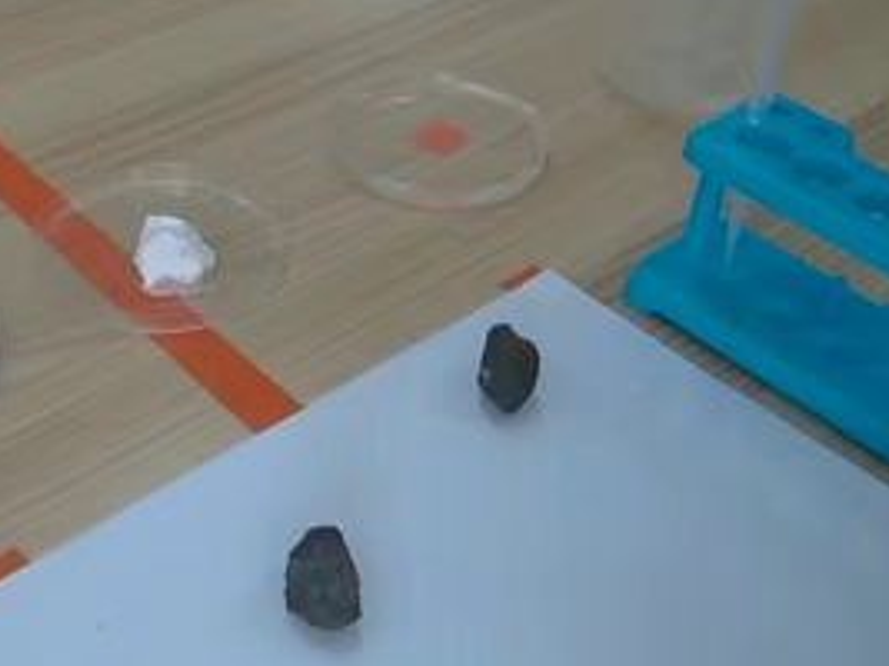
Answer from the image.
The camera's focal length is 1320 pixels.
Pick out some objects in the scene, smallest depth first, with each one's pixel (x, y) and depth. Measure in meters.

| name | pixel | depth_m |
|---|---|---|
| dark gray rock | [321, 584] | 0.354 |
| dark gray rock | [511, 361] | 0.424 |
| white crumpled piece | [171, 254] | 0.470 |
| clear petri dish | [84, 248] | 0.492 |
| clear petri dish | [441, 141] | 0.560 |

